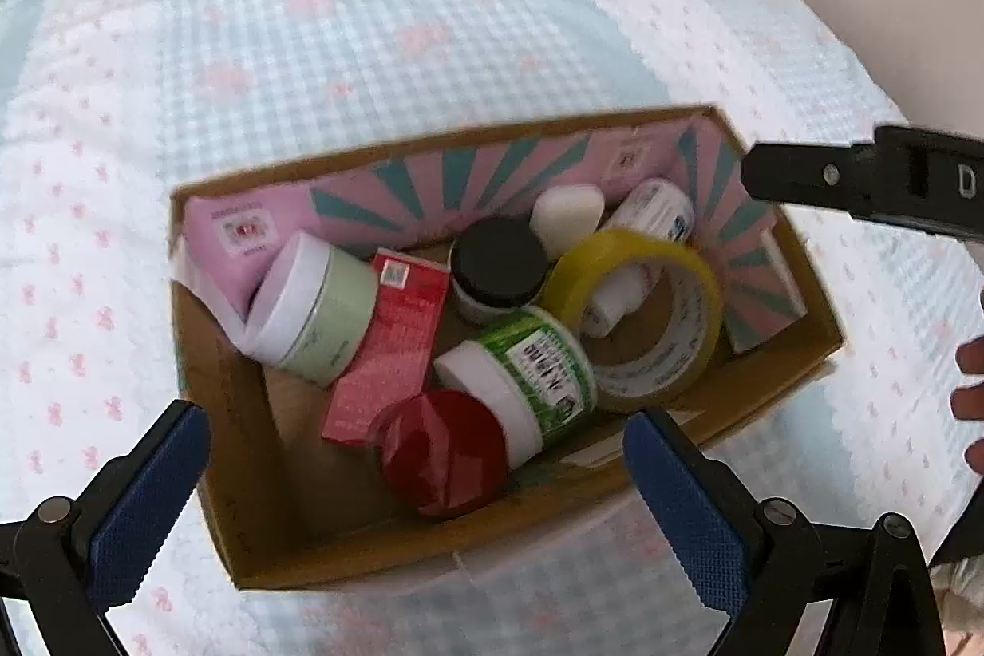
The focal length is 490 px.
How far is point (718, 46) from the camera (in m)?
0.424
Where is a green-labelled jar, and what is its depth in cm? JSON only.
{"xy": [530, 373], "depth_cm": 21.1}
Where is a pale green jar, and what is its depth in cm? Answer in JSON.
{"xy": [311, 306], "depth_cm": 21.1}
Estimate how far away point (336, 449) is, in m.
0.248
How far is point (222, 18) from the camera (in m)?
0.385
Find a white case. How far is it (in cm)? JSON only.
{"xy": [567, 208], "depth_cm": 27.1}
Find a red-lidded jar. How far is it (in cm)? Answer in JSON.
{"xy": [442, 456], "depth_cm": 18.7}
